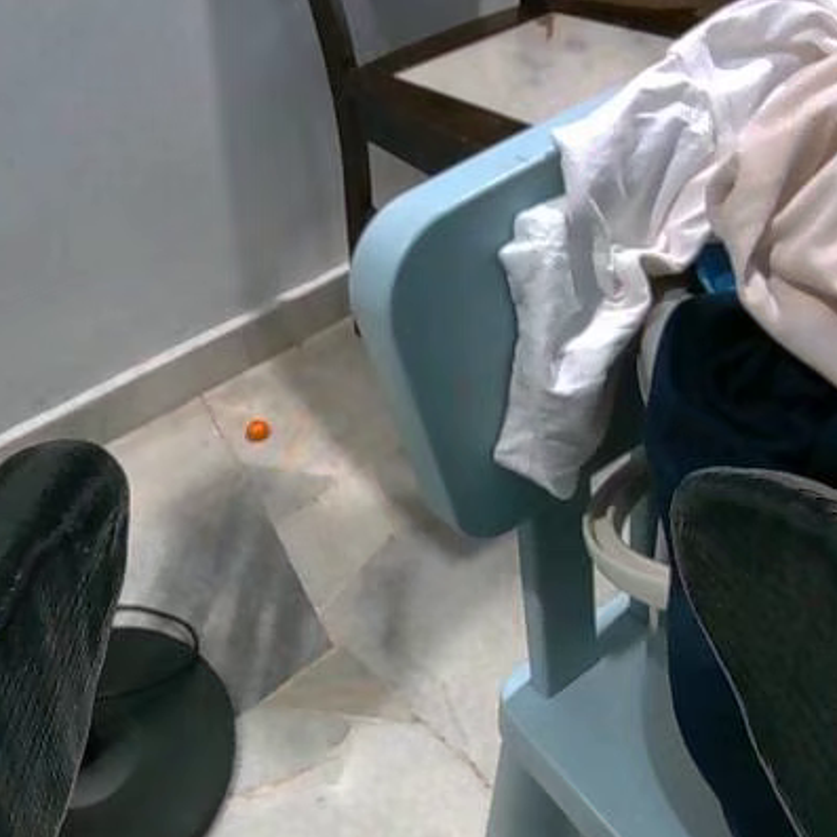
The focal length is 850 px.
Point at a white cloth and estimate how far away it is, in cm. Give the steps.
Position in the image: (585, 249)
Edges: (561, 155), (700, 243)
Apparent size = √((700 - 561)² + (243 - 155)²) = 165 px
Real size ≈ 6.6 cm
Depth = focal length · real size / apparent size = 850 · 6.6 / 165 = 34.0 cm
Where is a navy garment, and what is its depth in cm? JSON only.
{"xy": [734, 401], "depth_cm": 28.5}
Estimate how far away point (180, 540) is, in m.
1.10
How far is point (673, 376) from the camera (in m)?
0.30
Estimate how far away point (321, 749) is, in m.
0.89
